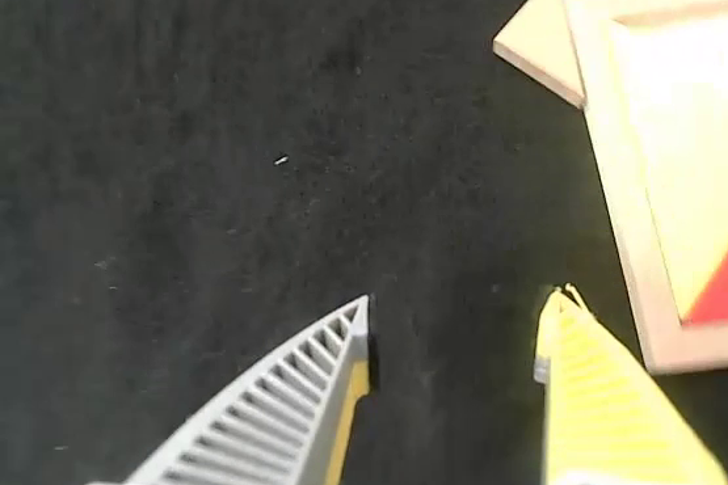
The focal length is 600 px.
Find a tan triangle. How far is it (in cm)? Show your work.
Position in the image: (541, 36)
Opposite edges: (495, 53), (572, 38)
Span in the image = sqrt((572 - 495)**2 + (53 - 38)**2) = 78 px
Physical span ~ 2.5 cm
Distance = focal length * physical span / span in the image = 600 * 2.5 / 78 = 19.2 cm
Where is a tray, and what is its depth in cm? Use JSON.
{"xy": [617, 216], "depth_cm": 17.7}
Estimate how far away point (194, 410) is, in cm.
17.2
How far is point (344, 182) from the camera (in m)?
0.189
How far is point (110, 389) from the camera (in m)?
0.175
